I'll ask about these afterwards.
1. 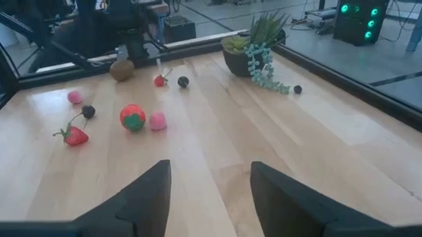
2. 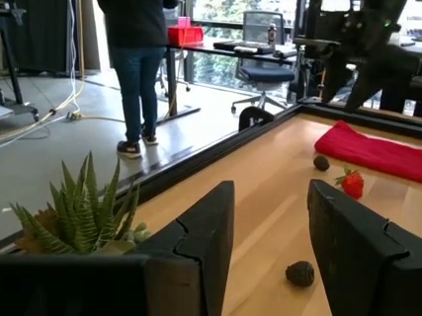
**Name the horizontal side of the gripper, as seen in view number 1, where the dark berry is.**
Left.

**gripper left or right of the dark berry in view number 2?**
Left.

